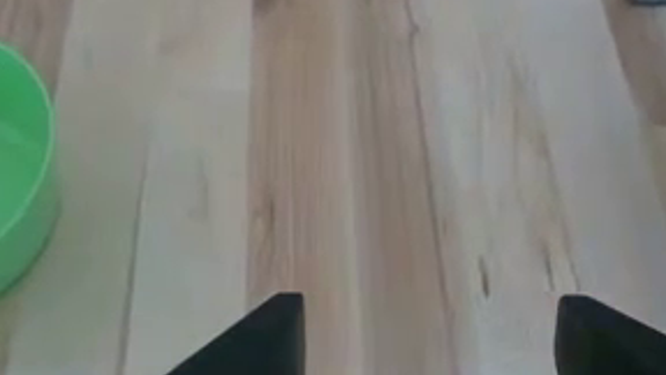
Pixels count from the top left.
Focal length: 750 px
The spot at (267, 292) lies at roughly 291 mm from the camera.
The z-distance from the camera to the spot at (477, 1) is 372 mm.
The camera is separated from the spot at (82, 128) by 332 mm.
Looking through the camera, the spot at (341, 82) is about 345 mm away.
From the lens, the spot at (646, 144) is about 327 mm away.
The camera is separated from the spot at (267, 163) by 322 mm.
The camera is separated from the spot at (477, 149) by 326 mm.
